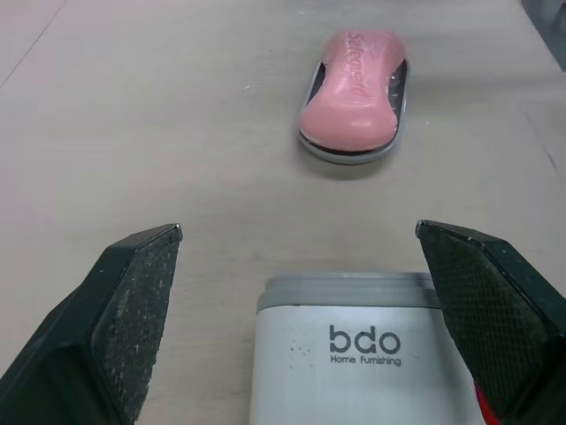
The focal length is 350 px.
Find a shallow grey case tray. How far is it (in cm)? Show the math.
Pixel: (356, 289)
Edge pixels: (263, 292), (434, 288)
Size in the image = √((434 - 263)² + (292 - 288)²) = 171 px
True size ≈ 5.2 cm
Depth = focal length · true size / size in the image = 350 · 5.2 / 171 = 10.6 cm
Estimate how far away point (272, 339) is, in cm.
10.1
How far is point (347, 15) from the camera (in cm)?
26.1
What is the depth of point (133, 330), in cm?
6.8
